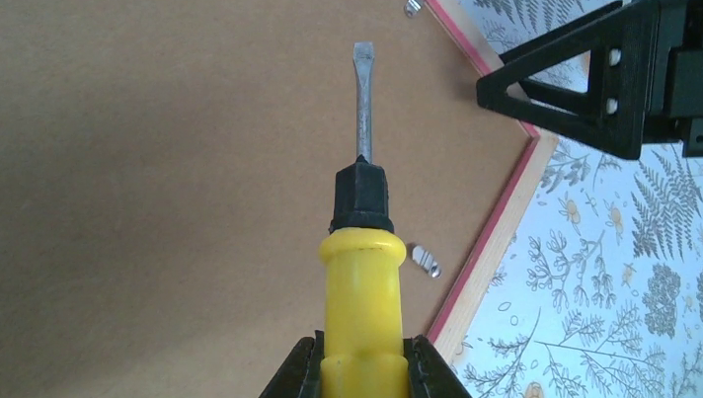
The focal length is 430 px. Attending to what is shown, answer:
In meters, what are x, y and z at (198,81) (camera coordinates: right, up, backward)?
(-0.064, 0.049, -0.180)

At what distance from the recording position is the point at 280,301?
0.587ft

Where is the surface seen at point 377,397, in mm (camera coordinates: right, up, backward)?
(4, -33, -71)

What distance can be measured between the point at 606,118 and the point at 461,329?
0.124m

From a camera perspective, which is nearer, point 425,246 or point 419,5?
point 425,246

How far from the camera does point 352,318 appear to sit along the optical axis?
0.080 m

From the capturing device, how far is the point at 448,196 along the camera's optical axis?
234 millimetres

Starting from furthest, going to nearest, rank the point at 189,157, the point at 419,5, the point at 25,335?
1. the point at 419,5
2. the point at 189,157
3. the point at 25,335

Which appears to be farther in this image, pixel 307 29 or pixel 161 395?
pixel 307 29

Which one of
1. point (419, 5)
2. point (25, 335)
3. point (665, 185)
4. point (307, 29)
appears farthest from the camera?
point (665, 185)

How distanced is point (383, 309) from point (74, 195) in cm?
12.6

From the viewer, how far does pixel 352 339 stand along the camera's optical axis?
0.257 feet

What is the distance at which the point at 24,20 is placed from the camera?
152 mm

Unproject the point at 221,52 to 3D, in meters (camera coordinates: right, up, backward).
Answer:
(-0.057, 0.064, -0.187)

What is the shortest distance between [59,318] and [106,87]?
85 mm

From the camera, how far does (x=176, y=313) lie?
0.520 ft

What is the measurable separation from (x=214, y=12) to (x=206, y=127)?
0.177ft

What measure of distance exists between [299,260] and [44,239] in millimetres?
93

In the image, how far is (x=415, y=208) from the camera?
0.222 m

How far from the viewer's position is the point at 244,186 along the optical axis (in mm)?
181

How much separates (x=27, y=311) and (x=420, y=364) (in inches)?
5.23

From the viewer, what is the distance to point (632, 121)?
0.596 feet
